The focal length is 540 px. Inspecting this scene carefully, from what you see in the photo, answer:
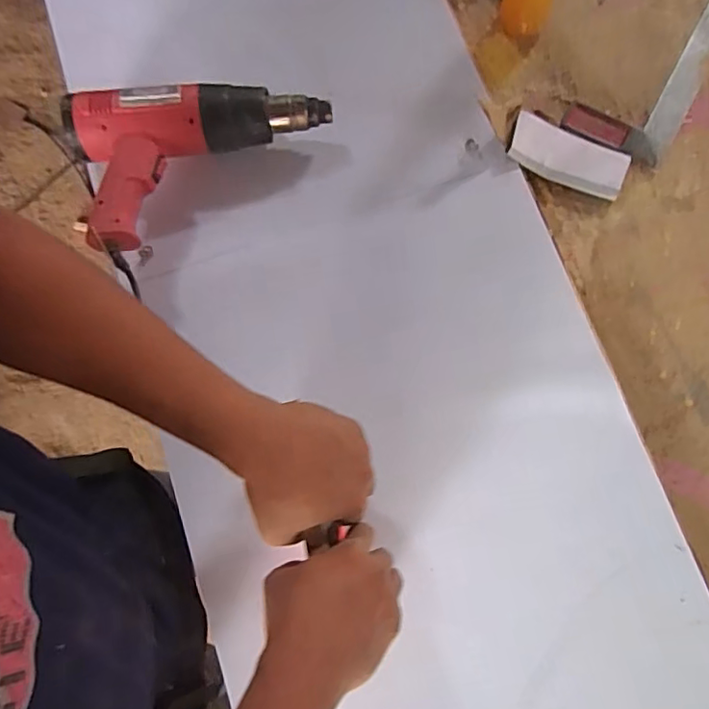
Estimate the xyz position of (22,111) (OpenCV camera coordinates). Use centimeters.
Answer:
(-103.3, -75.3, 178.2)

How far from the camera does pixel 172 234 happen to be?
24.77 inches

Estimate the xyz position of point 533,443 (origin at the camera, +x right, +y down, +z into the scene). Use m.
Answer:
(0.184, 0.093, 0.550)

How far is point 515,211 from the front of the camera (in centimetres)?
60.4

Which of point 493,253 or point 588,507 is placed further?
point 493,253

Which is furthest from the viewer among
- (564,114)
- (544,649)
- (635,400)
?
(564,114)

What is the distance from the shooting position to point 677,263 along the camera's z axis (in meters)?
0.621

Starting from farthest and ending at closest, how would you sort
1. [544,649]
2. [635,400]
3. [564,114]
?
[564,114] → [635,400] → [544,649]

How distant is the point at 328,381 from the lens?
2.005 ft

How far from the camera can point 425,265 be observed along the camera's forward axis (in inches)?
23.77

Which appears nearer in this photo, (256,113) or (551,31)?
(256,113)

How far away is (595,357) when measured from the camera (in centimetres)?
56.5

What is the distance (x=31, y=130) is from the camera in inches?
69.86

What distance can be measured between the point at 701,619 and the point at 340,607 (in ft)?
1.222

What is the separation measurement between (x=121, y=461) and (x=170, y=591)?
5.61 inches

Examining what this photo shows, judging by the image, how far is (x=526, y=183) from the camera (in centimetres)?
62.6

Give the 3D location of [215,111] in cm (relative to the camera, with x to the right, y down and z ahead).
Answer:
(-14.5, -25.5, 59.6)

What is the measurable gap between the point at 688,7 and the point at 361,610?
823 mm

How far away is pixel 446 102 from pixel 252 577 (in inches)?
22.26

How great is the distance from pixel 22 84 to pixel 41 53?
11.9 centimetres

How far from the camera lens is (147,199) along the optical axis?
624mm

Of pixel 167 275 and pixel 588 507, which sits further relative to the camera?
pixel 167 275

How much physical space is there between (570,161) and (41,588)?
2.138 ft
